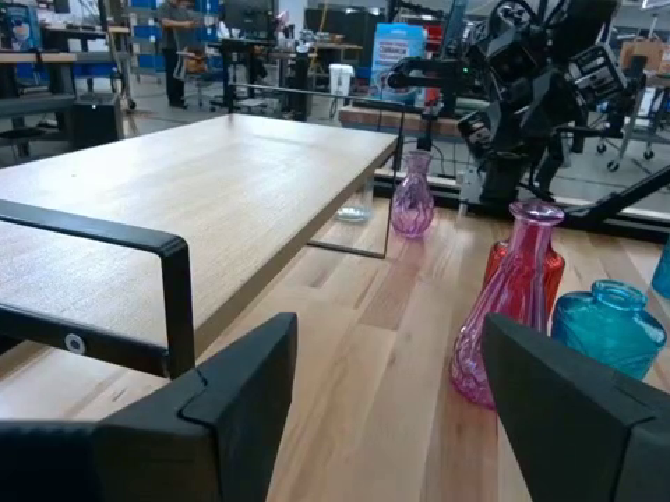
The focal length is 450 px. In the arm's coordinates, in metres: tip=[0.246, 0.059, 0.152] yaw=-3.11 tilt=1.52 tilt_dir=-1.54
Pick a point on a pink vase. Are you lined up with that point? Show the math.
Pink vase: at (511, 297)
Spot straight below the gripper: below the picture
Gap right in the picture ≈ 0.098 m
Gap up in the picture ≈ 0.172 m
Picture right, in the arm's axes = (cos(yaw), sin(yaw)) = (cos(-3.11), sin(-3.11)) = (-1.000, -0.032)
Picture up, in the arm's axes = (-sin(yaw), cos(yaw)) = (0.032, -1.000)
Move = gap right · picture right + gap up · picture up = 0.098 · (-1.000, -0.032) + 0.172 · (0.032, -1.000) = (-0.092, -0.175) m
Target = tip + move = (0.246, 0.059) + (-0.092, -0.175) = (0.154, -0.116) m
Length of the move = √((-0.092)² + (-0.175)²) = 0.198 m
Lined up (within 0.02 m)? 0.198 ≥ 0.02, so no
